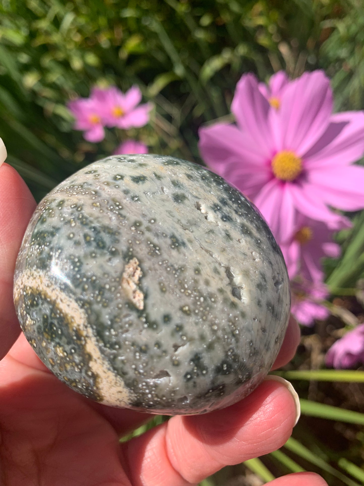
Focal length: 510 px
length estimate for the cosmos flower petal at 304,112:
1.1 inches
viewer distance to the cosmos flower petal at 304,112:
7.0 inches
